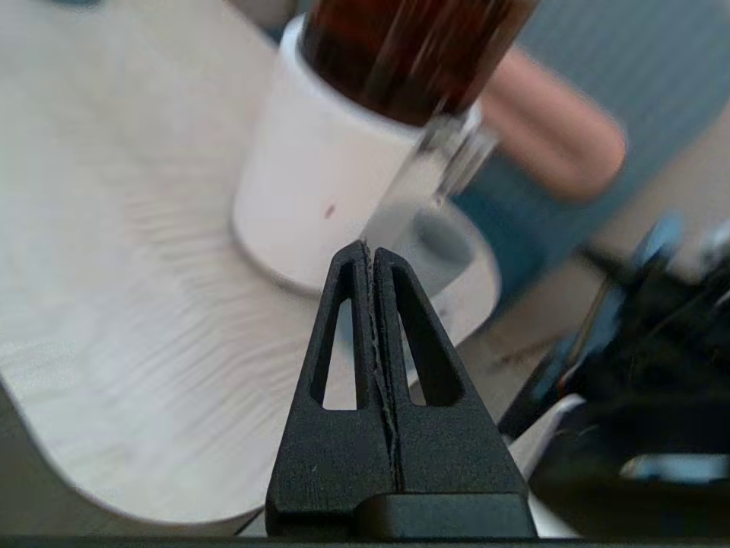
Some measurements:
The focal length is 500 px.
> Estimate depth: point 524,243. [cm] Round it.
145 centimetres
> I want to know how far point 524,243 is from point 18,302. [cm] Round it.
128 centimetres
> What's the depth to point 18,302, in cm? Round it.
44 centimetres
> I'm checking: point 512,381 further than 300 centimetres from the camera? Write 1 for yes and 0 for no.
0
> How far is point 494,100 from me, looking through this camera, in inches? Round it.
51 inches
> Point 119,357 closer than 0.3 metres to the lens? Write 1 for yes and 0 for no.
0
